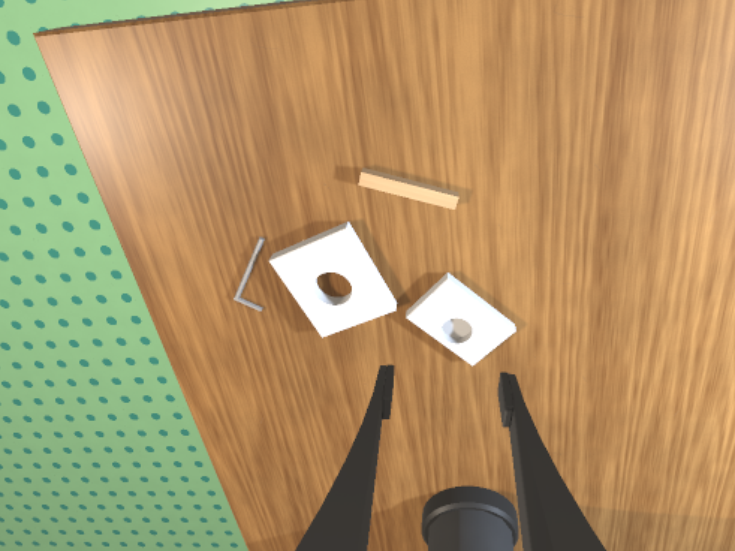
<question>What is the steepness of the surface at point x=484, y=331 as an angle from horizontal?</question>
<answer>0 degrees</answer>
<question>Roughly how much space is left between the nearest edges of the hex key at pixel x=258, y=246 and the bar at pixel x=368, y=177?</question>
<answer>8 centimeters</answer>
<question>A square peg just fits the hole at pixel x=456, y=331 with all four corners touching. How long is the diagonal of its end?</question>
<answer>2 centimeters</answer>
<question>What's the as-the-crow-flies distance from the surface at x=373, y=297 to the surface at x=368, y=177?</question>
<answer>9 centimeters</answer>
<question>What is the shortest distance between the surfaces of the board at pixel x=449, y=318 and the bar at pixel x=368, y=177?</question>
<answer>5 centimeters</answer>
